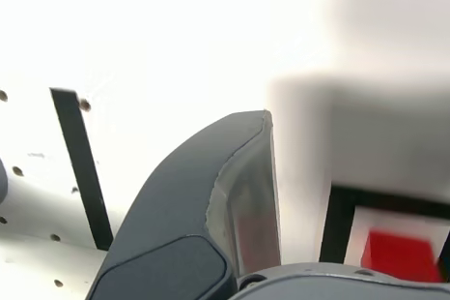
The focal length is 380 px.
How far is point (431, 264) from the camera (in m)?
0.23
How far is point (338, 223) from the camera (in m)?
0.26
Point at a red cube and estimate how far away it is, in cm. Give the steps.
Position in the image: (402, 255)
Opposite edges: (365, 247), (436, 265)
Apparent size = √((436 - 365)² + (265 - 247)²) = 73 px
Actual size ≈ 4.4 cm
Depth = focal length × actual size / apparent size = 380 × 4.4 / 73 = 22.9 cm
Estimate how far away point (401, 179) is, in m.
0.23
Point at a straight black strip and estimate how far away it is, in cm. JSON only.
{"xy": [82, 168], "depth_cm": 28.0}
